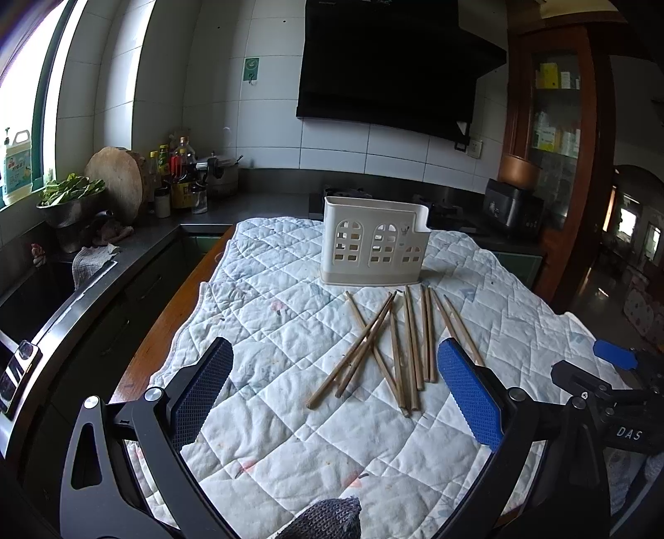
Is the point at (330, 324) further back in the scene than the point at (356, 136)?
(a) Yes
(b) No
(b) No

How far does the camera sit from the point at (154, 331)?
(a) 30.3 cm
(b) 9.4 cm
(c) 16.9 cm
(a) 30.3 cm

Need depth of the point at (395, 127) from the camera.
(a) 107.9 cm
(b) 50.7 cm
(a) 107.9 cm

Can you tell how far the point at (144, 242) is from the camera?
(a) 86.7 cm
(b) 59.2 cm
(b) 59.2 cm

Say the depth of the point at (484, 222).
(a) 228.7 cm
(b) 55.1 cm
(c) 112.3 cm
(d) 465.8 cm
(c) 112.3 cm

